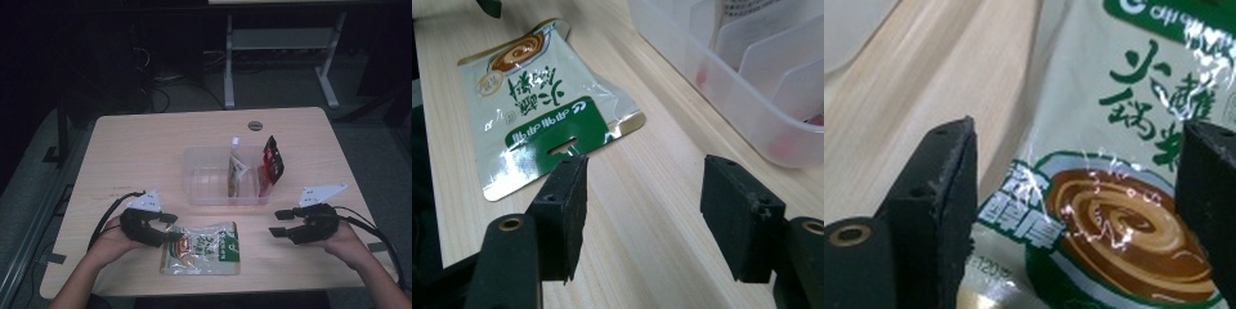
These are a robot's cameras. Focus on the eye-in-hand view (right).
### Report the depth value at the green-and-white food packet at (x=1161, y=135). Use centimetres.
16.6

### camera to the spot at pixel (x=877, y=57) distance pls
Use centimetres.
17.7

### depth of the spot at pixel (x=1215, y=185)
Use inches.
3.4

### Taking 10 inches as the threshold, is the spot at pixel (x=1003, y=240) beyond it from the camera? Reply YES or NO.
NO

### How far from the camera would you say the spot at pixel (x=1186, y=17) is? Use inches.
7.5

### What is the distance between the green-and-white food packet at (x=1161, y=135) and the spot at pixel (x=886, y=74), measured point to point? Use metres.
0.106

